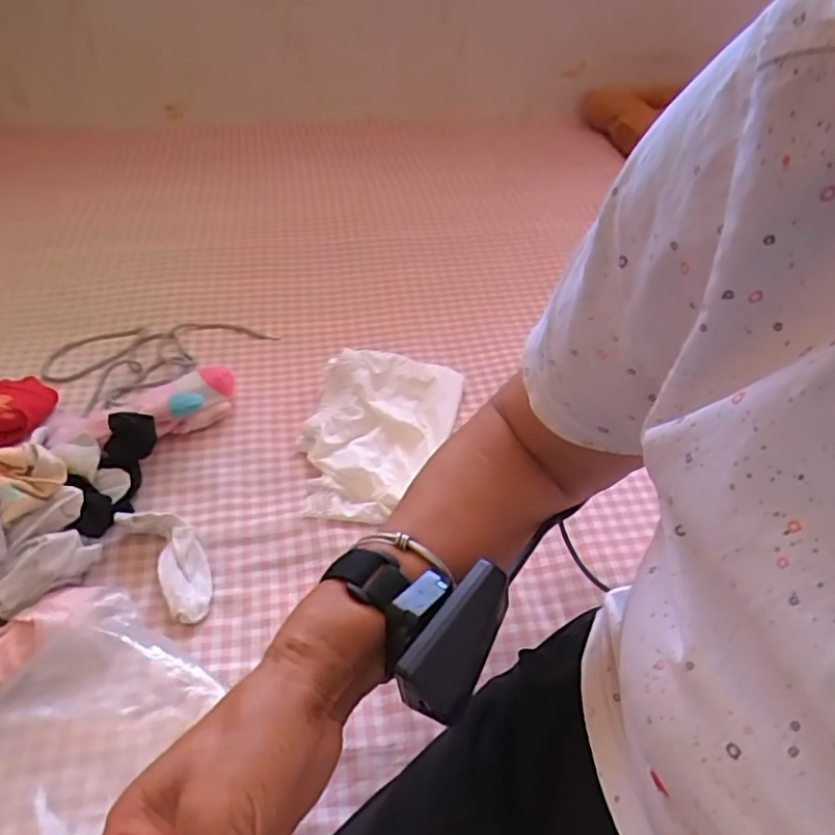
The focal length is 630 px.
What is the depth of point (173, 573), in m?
0.55
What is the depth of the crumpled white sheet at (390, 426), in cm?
69.3
